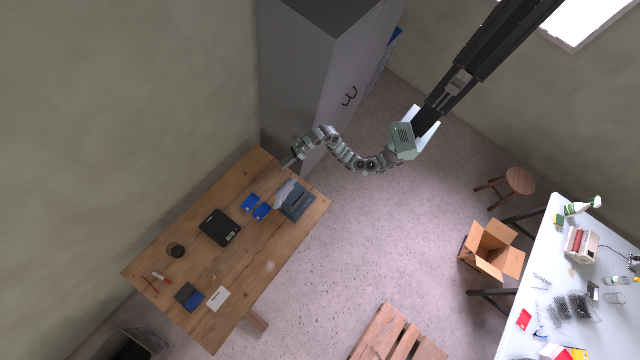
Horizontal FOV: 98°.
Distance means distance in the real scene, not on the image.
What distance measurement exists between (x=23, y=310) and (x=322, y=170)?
227.9 cm

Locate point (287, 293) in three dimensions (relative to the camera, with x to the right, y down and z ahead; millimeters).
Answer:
(-282, 985, 2433)

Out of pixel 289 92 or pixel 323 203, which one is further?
pixel 323 203

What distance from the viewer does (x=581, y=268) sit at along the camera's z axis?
216.7 centimetres

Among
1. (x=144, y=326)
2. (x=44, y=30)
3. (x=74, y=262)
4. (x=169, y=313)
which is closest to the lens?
(x=44, y=30)

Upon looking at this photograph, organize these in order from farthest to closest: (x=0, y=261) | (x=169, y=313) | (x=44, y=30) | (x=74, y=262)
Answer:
(x=169, y=313)
(x=74, y=262)
(x=0, y=261)
(x=44, y=30)

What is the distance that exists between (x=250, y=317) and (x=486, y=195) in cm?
279.0

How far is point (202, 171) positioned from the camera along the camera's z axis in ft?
6.35

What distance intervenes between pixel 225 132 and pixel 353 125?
5.728ft

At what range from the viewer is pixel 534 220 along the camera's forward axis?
3.18m

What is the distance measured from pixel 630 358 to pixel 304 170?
2730 millimetres

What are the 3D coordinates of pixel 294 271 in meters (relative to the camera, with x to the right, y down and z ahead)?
(-0.229, 0.820, 2.513)

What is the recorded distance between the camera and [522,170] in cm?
284.4

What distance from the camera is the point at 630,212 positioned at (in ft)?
10.29

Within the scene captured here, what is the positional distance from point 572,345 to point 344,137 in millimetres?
2499

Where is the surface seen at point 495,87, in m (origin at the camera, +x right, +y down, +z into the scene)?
(1.906, -1.005, 3.045)

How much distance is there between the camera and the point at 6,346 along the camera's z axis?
1.40 meters

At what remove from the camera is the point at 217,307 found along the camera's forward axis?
1.63 meters

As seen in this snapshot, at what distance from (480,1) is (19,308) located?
3855 mm

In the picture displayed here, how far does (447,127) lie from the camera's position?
11.428 feet

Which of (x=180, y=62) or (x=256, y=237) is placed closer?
(x=180, y=62)

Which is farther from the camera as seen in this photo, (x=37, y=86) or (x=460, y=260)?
(x=460, y=260)

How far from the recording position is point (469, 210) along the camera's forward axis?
307.8cm
